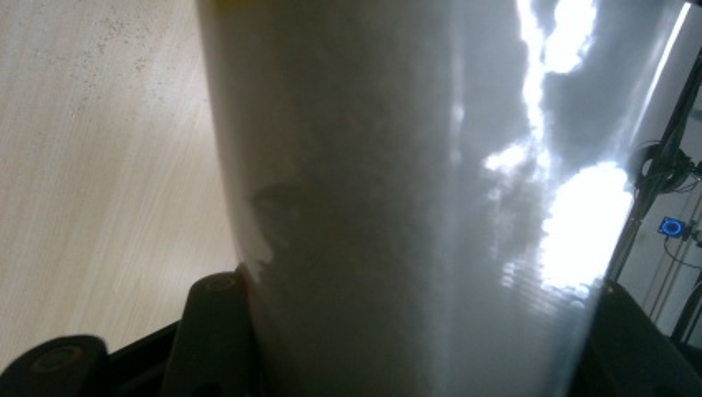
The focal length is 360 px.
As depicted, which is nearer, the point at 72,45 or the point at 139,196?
the point at 72,45

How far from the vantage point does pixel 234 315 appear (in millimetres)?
68

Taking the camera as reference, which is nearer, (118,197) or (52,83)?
(52,83)

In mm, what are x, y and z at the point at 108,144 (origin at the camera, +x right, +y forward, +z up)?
(-148, 218, 33)

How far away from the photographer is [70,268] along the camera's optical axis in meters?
0.225

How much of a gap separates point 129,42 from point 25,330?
0.177 metres

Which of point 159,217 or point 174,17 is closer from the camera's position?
point 174,17

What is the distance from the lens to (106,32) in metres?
0.186

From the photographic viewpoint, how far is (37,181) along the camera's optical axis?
178 millimetres

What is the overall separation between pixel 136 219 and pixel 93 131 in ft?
0.315

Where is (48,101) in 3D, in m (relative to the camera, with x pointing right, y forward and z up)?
(-0.142, 0.168, 0.045)

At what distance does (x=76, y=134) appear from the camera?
19.2 cm

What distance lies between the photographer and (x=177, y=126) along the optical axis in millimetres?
287

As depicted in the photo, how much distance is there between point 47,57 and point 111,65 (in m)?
0.040

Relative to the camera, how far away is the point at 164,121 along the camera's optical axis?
0.877 feet

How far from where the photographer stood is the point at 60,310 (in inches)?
9.04

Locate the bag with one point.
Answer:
[414,199]

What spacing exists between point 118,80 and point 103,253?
12.4 cm
